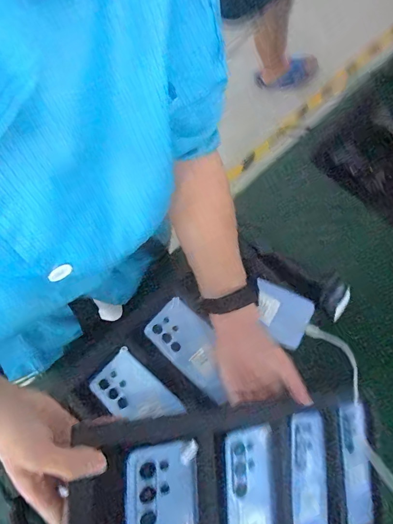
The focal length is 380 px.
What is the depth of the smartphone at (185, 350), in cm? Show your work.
Opposite edges: (149, 322), (227, 401)
Physical span across the view ≈ 17.1 cm
Span in the image = √((227 − 149)² + (401 − 322)²) = 111 px
Distance = focal length × physical span ÷ span in the image = 380 × 17.1 ÷ 111 = 58.5 cm
